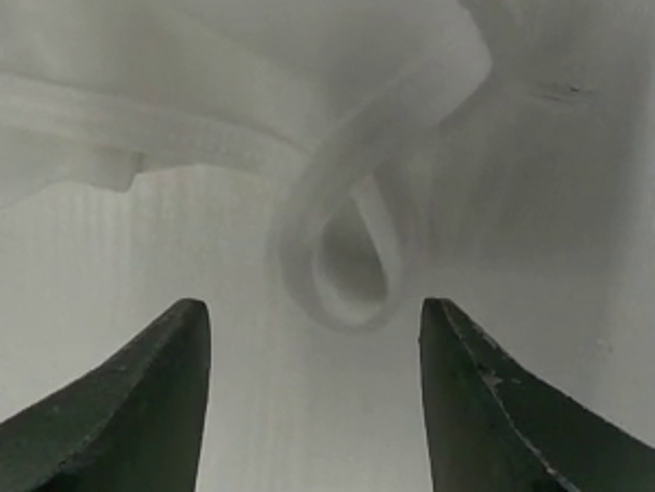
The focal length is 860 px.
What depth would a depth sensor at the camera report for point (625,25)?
13.3 cm
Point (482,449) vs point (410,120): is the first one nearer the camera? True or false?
true
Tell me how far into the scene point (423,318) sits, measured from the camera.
14.9 cm
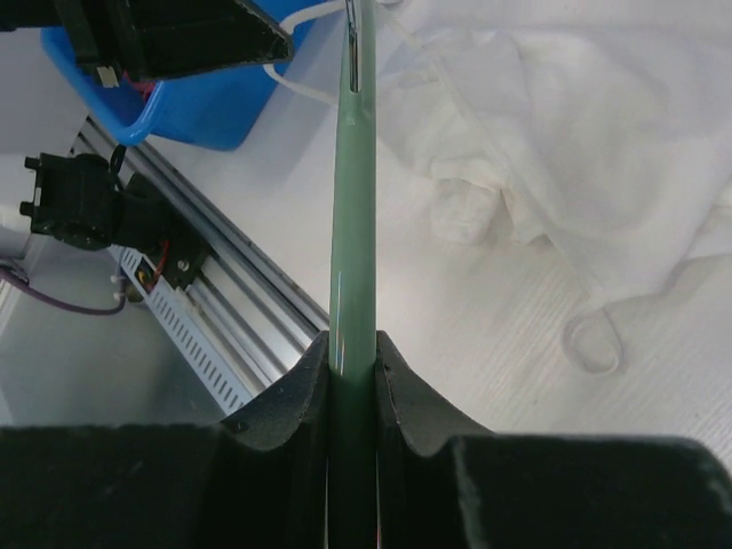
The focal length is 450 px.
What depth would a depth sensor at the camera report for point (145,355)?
55.4 cm
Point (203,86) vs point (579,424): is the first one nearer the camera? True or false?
false
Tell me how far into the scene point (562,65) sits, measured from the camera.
32.1 cm
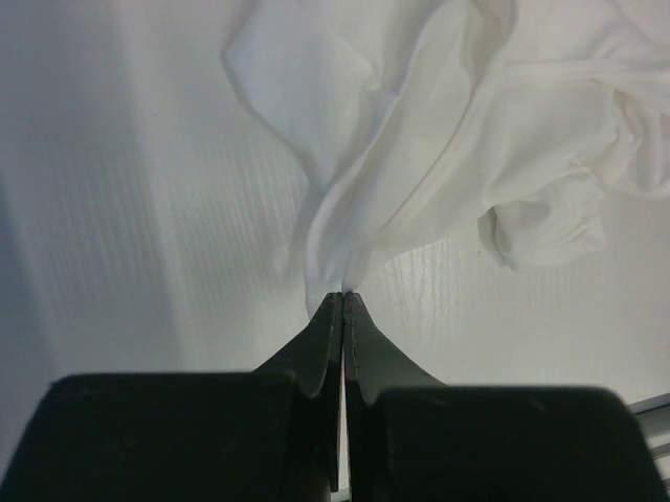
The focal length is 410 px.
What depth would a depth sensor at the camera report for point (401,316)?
22.1 cm
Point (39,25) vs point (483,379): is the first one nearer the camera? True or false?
true
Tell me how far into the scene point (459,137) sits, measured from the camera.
19.0 cm
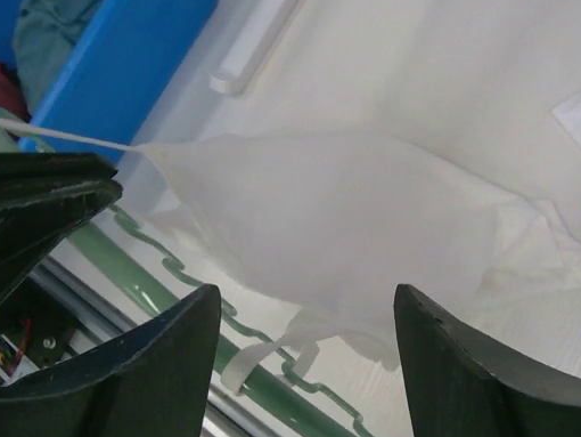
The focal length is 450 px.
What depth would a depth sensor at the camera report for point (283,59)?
47.8 cm
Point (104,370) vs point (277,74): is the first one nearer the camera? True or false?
true
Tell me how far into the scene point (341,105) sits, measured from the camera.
43.7 cm
